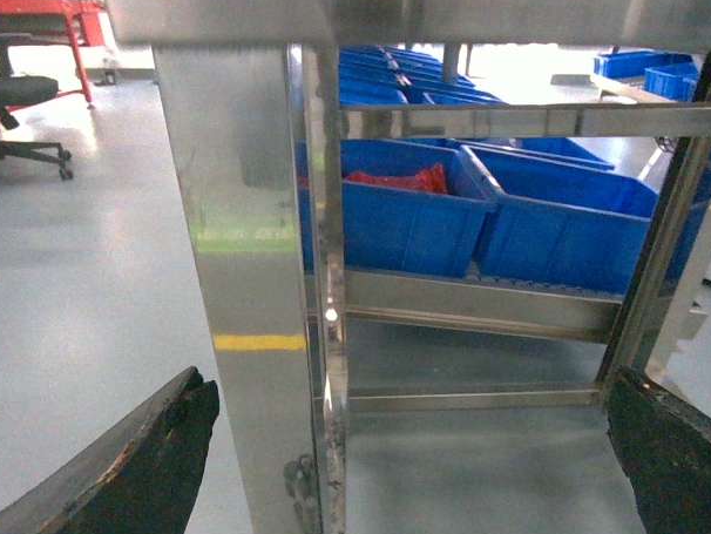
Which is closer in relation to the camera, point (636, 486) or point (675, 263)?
point (636, 486)

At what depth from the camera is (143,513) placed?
75 mm

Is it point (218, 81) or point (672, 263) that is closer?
point (218, 81)

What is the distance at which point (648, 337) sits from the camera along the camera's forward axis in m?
0.814

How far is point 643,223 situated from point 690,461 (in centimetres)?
93.6

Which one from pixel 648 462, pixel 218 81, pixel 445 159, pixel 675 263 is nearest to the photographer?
pixel 648 462

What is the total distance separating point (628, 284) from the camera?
3.104ft

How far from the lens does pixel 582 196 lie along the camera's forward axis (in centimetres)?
119.0

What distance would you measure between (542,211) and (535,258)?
4.00 inches

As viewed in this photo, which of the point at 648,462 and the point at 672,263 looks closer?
the point at 648,462

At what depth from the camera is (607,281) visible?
95.0 centimetres

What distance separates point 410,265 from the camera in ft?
2.998

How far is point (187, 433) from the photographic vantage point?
0.087 m

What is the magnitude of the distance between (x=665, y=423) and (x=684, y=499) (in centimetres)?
1.2

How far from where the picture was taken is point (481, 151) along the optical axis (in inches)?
44.83

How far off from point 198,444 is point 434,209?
2.596 feet

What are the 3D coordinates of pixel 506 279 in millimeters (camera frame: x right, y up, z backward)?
(297, -26, -930)

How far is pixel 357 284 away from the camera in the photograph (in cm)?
87.3

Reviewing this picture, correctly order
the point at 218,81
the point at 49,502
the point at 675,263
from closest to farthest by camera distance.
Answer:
the point at 49,502
the point at 218,81
the point at 675,263

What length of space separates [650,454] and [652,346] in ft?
2.838

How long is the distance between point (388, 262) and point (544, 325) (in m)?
0.336

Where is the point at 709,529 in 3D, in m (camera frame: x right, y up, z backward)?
(0.055, -0.041, -0.071)

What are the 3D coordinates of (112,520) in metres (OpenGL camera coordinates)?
(-0.035, -0.037, -0.068)
